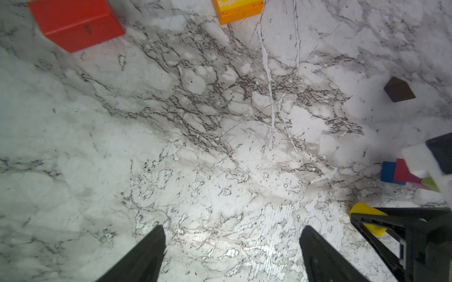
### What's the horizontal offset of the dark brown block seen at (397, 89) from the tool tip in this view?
Maybe 24.9 cm to the right.

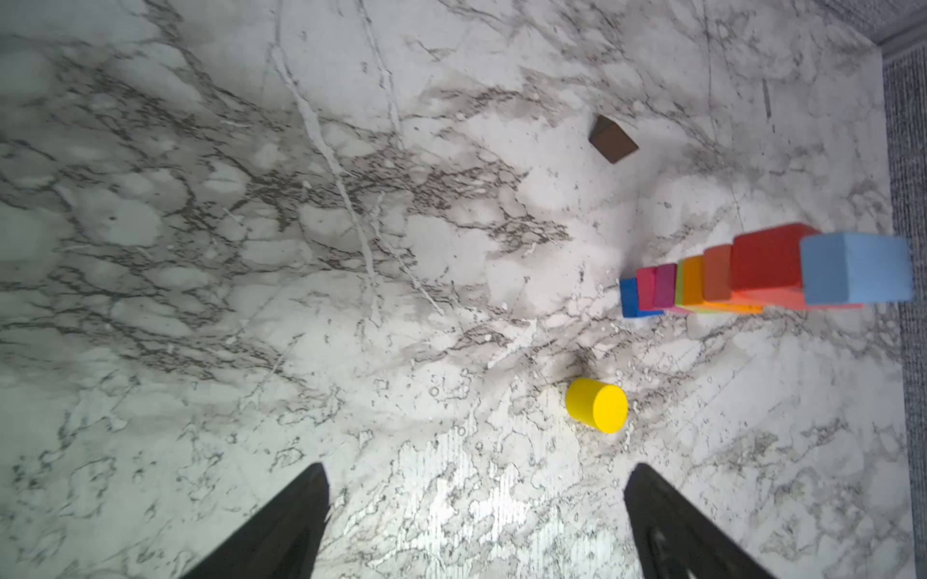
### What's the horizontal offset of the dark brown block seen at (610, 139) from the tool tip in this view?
Maybe 10.6 cm to the right.

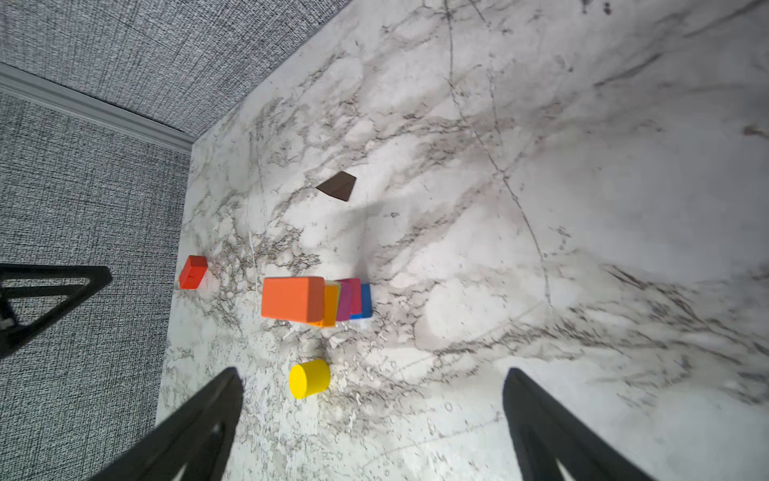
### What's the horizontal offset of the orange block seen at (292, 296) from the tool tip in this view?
Maybe 5.7 cm to the left.

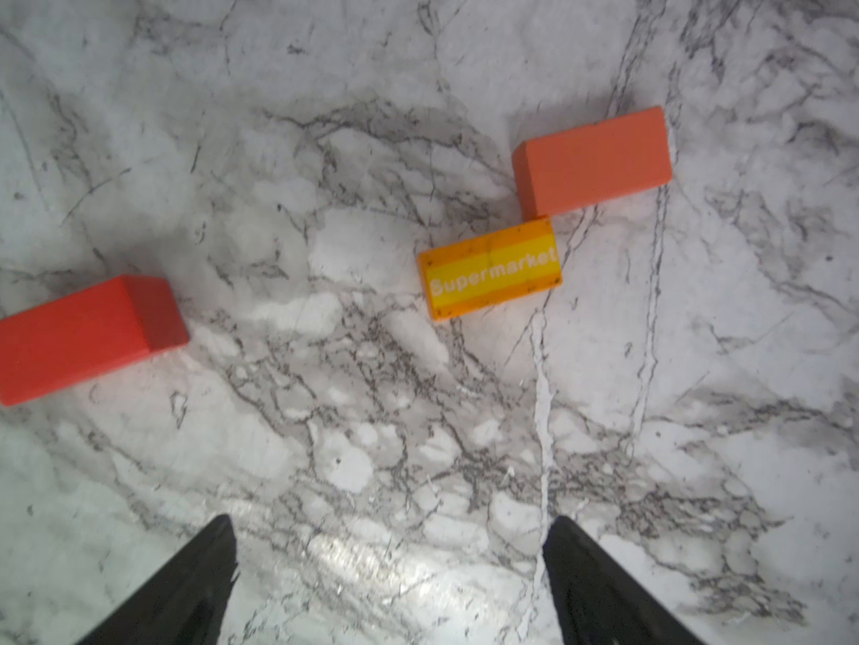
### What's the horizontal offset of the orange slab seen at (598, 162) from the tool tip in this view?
Maybe 8.9 cm to the right.

